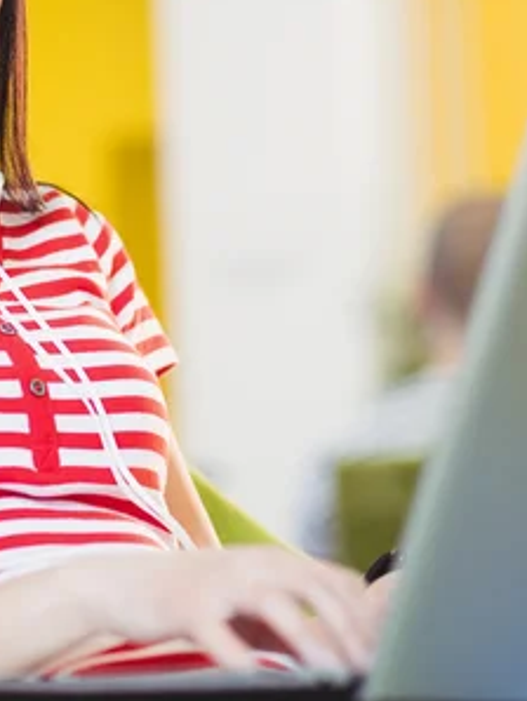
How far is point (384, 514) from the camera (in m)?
2.677
